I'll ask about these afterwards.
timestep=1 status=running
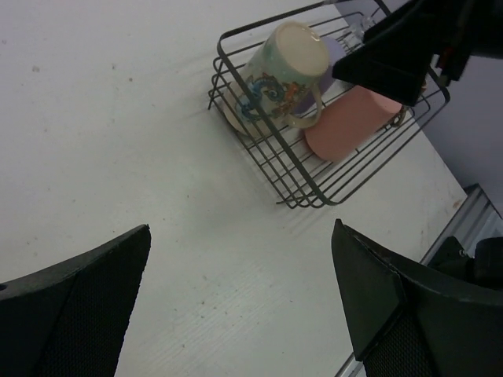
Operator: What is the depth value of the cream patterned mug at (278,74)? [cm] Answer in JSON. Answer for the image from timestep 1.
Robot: {"answer_cm": 34.3}
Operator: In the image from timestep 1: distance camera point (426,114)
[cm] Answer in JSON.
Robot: {"answer_cm": 72.0}
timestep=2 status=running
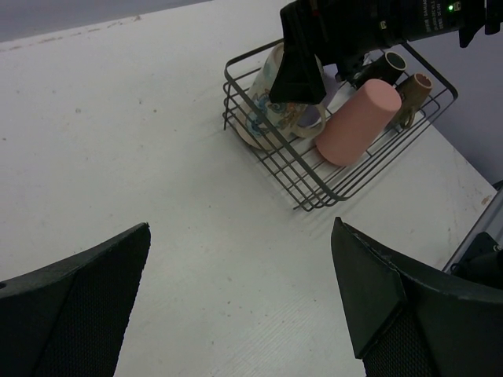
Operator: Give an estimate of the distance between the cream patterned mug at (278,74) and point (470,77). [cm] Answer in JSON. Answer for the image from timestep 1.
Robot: {"answer_cm": 52.1}
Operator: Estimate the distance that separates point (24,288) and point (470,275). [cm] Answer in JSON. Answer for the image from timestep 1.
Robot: {"answer_cm": 56.5}
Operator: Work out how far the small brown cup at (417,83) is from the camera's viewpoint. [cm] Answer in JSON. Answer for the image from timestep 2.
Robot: {"answer_cm": 56.3}
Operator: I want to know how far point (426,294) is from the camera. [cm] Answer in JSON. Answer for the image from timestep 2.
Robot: {"answer_cm": 7.3}
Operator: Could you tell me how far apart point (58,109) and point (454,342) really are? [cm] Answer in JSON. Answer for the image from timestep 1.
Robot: {"answer_cm": 42.9}
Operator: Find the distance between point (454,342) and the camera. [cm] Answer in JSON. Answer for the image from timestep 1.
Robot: {"answer_cm": 6.4}
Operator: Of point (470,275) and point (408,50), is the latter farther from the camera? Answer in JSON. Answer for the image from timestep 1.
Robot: {"answer": false}
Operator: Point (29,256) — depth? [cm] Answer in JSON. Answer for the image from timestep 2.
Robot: {"answer_cm": 34.4}
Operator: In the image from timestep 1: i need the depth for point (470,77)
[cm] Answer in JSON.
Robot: {"answer_cm": 63.1}
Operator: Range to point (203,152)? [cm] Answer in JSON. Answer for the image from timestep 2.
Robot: {"answer_cm": 47.8}
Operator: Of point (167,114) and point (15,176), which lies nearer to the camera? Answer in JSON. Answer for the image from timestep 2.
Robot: {"answer": "point (15,176)"}
